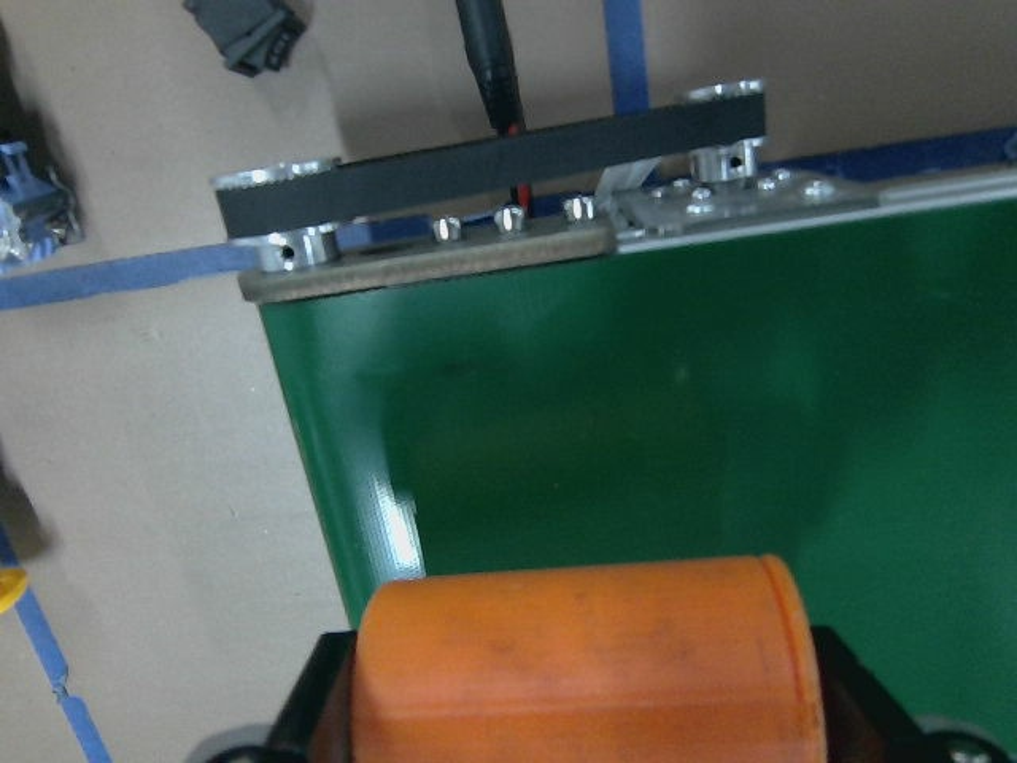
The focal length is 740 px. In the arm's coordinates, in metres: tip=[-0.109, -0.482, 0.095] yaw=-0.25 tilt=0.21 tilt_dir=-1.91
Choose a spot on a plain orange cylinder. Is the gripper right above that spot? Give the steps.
Plain orange cylinder: at (661, 660)
Going straight down, the gripper lands at: (565, 586)
Gap right in the picture: about 0.014 m
Gap up in the picture: about 0.021 m (measured parallel to the ground, though from here the point appears below the landing spot)
Picture right, in the arm's axes = (cos(yaw), sin(yaw)) = (cos(-0.25), sin(-0.25)) = (0.969, -0.247)
Picture up, in the arm's axes = (-sin(yaw), cos(yaw)) = (0.247, 0.969)
Move = gap right * picture right + gap up * picture up = 0.014 * (0.969, -0.247) + 0.021 * (0.247, 0.969) = (0.019, 0.017) m
Goal = tip + move = (-0.109, -0.482) + (0.019, 0.017) = (-0.090, -0.465) m
Distance to move = sqrt(0.019^2 + 0.017^2) = 0.025 m
Lined up (within 0.02 m)? 0.025 >= 0.02, so no
